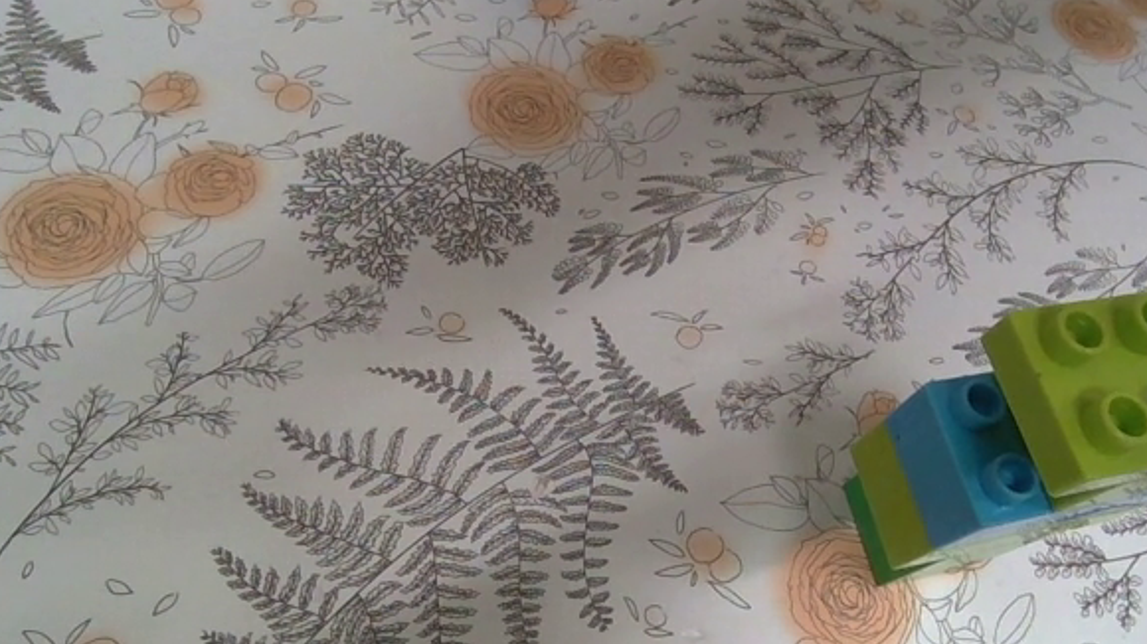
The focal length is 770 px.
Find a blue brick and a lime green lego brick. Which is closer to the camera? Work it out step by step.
Blue brick: pixel (973, 479), depth ≈ 15.1 cm
Lime green lego brick: pixel (1122, 386), depth ≈ 12.8 cm
Depths: 12.8 < 15.1
Closer: lime green lego brick
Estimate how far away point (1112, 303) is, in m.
0.134
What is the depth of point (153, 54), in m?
0.257
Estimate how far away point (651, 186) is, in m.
0.265
